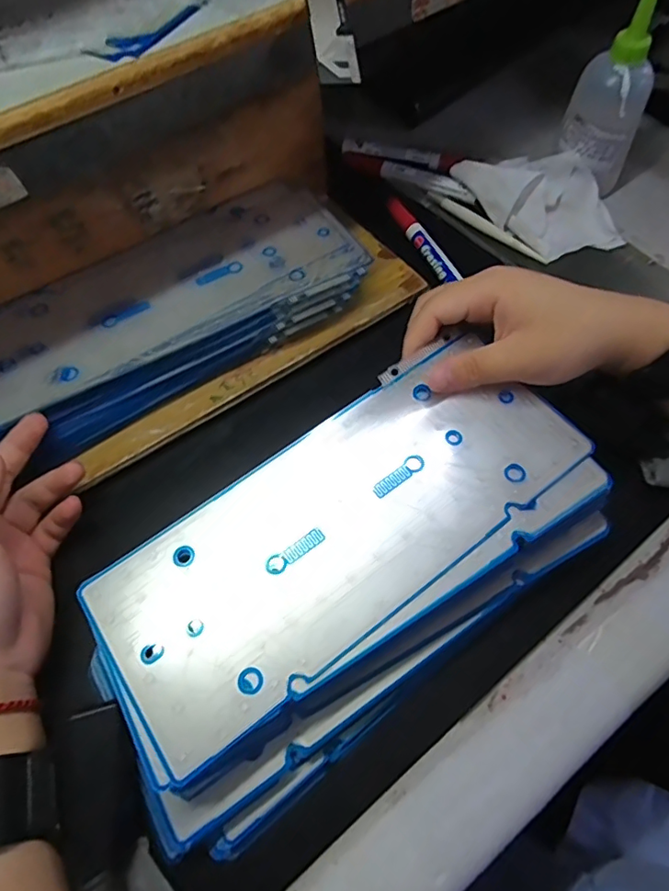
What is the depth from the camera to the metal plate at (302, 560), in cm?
28.7
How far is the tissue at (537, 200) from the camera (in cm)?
45.8
